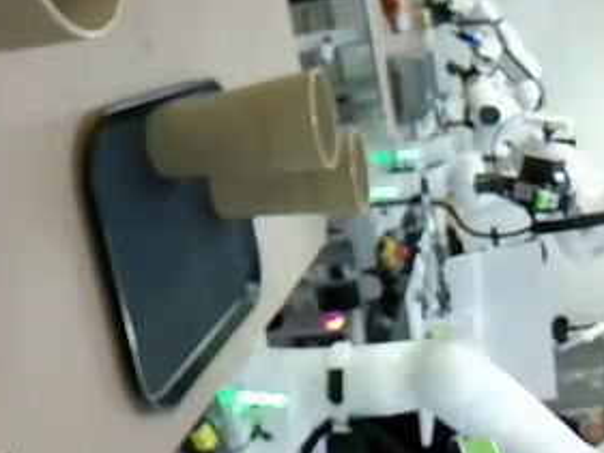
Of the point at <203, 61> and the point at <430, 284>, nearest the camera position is the point at <203, 61>.
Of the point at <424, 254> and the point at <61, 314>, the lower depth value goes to the point at <61, 314>.
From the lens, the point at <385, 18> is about 2.5 m away.
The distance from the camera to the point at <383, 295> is 2.8 m.
